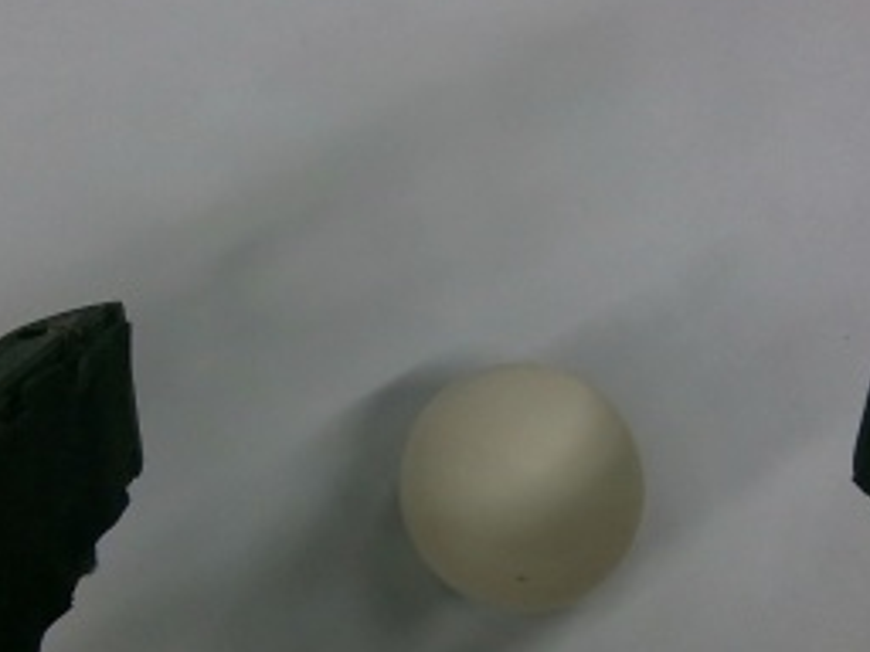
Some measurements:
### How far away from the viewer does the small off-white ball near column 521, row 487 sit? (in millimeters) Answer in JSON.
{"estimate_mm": 106}

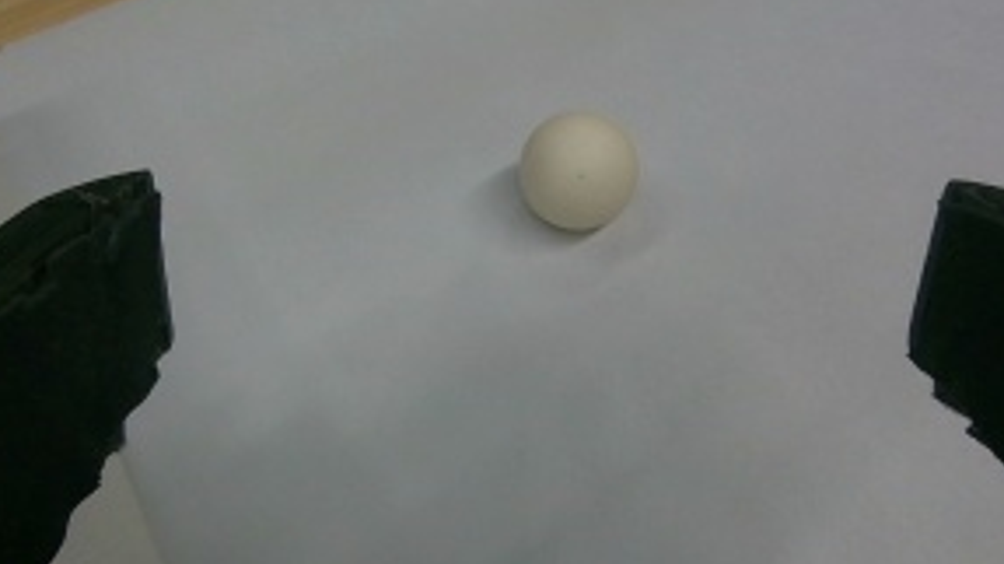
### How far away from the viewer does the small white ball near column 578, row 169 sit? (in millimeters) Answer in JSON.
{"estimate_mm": 243}

